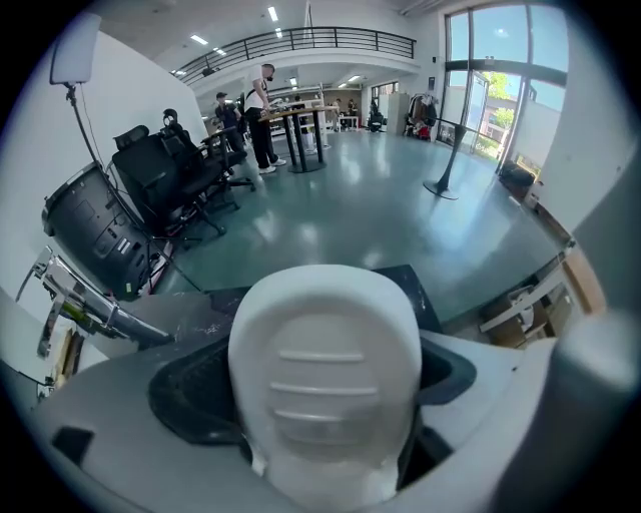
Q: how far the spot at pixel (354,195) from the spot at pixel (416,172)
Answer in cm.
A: 126 centimetres
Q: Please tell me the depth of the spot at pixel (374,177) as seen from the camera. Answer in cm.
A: 170 centimetres
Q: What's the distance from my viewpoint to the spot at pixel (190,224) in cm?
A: 140 centimetres
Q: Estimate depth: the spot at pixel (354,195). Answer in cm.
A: 144 centimetres
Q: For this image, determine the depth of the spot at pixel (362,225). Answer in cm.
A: 113 centimetres
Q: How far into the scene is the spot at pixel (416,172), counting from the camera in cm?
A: 182 centimetres
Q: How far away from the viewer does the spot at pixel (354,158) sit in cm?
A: 225 centimetres
